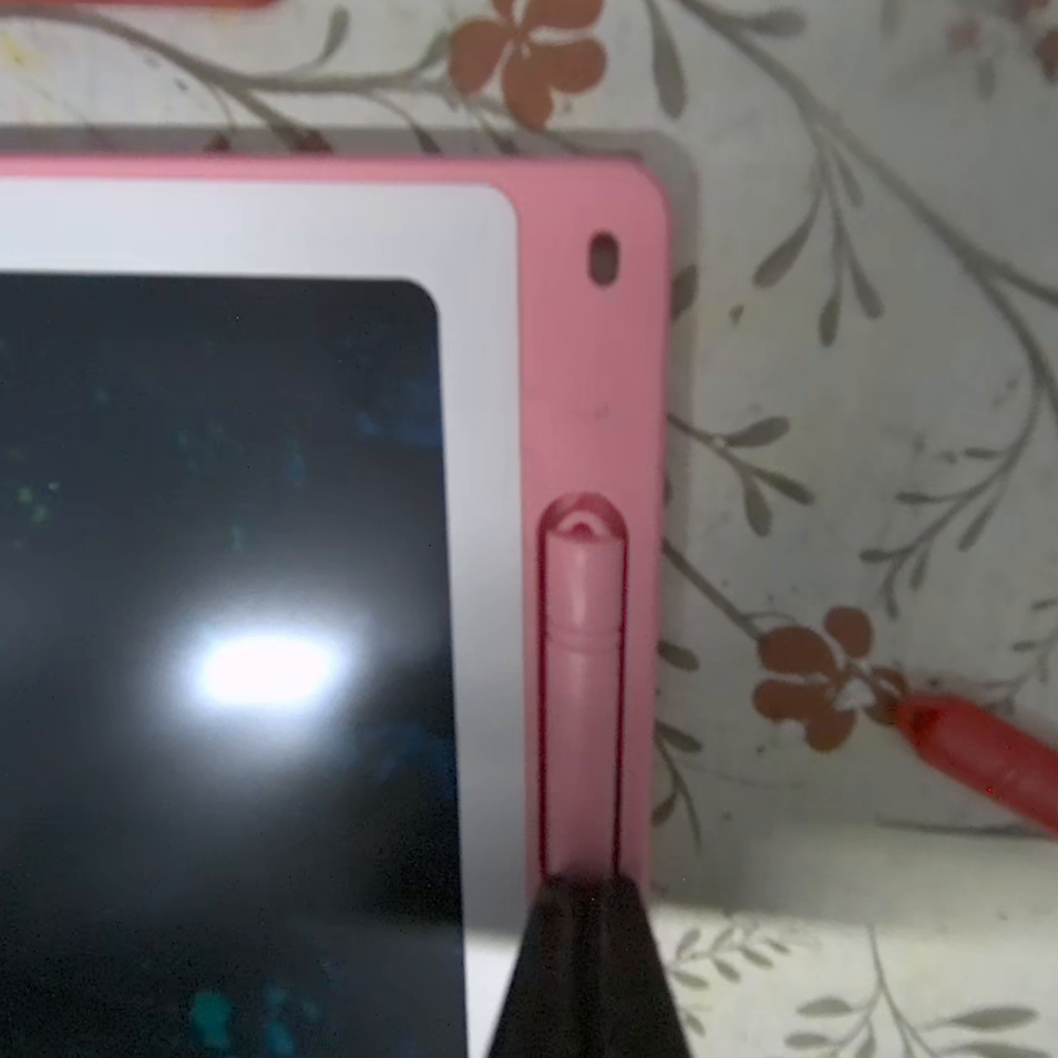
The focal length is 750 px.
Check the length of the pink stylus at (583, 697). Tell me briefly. Roughly 46 mm.
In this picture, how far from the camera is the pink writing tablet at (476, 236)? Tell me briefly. Maybe 76 mm.
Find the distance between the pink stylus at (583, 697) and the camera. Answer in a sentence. Its depth is about 87 mm.
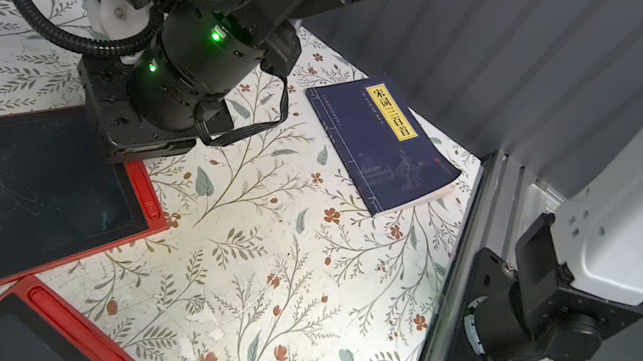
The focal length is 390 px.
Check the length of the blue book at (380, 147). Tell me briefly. Roughly 185 mm.
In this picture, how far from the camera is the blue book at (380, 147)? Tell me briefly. Maybe 482 mm.
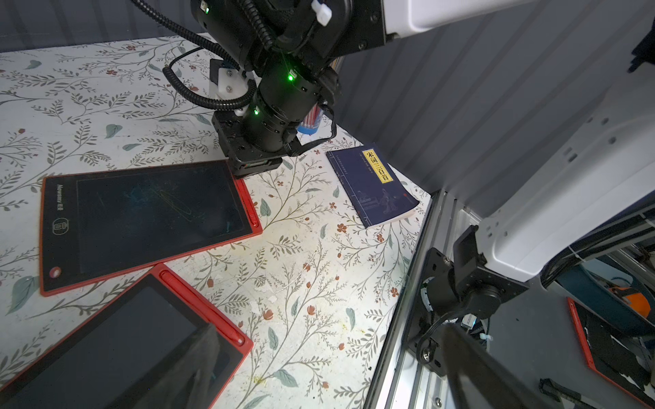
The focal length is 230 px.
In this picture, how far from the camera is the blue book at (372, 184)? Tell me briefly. Maybe 483 mm.
